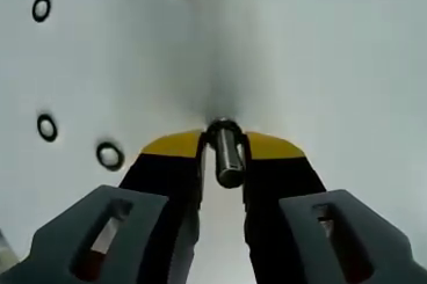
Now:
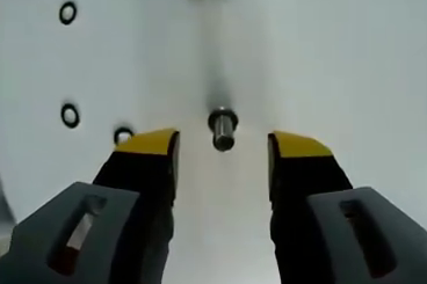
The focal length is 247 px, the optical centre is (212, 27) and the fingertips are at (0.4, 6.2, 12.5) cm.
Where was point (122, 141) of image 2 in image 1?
[106, 157]
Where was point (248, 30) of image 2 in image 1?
[252, 26]
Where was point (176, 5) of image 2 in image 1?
out of view
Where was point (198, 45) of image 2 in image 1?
[192, 45]
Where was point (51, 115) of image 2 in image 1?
[27, 126]
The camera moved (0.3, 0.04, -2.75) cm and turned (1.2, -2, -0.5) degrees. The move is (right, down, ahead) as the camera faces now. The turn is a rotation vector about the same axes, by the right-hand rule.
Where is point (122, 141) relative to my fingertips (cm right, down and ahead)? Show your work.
Same point in image 1: (106, 157)
Lens distortion: too large to triangulate
Depth by eye ≈ 15.1 cm
Right of the camera ≈ -6.3 cm
Down from the camera ≈ 8.0 cm
Offset = (right, down, depth) - fingertips = (-6.3, 8.0, 15.1) - (0.4, 6.2, 12.5) = (-6.7, 1.8, 2.6) cm
Between the fingers? no
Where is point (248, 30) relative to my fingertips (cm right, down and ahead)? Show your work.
Same point in image 1: (252, 26)
Lens distortion: small
With the camera's turn undone = (252, 26) rotated by (-1.2, 2, 0.5) degrees = (261, 32)
Shift in x = 261 - 248 = 13 px
Pixels from centre = 261 - 212 = 49 px
Depth = (focal length · move right - pixels from centre · move ahead) / shift = (247 · 0.3 - 49 · (-2.75)) / 13 = (74.1 - (-134.75)) / 13 = 208.85 / 13 = 16.1 cm
Right of the camera = (x - centre x) · depth / focal length = (248 - 212) · 16.1 / 247 = 2.3 cm
Down from the camera = (y - centre y) · depth / focal length = (30 - 27) · 16.1 / 247 = 0.2 cm
Offset = (right, down, depth) - fingertips = (2.3, 0.2, 16.1) - (0.4, 6.2, 12.5) = (1.9, -6.0, 3.6) cm
Between the fingers? no
